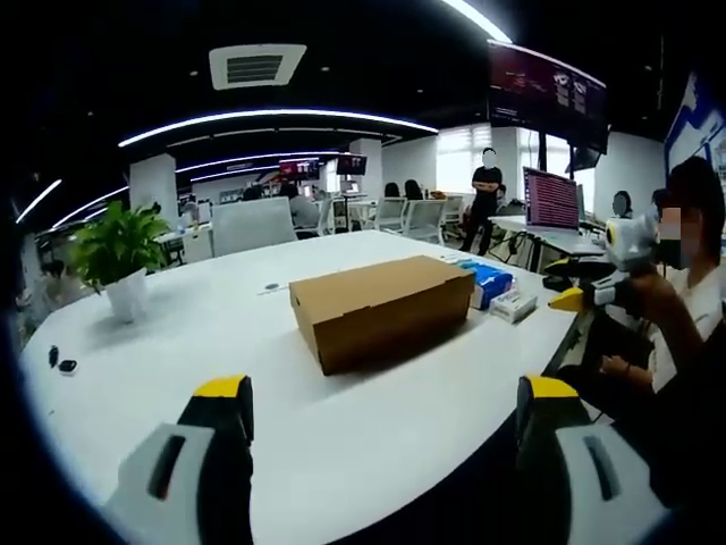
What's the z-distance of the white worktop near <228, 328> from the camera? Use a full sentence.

The z-distance from the camera to the white worktop near <228, 328> is 0.414 m.

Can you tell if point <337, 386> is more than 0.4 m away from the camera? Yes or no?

No.

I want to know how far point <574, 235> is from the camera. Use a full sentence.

The camera is separated from point <574, 235> by 0.749 m.

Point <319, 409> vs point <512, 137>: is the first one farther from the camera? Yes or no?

No.

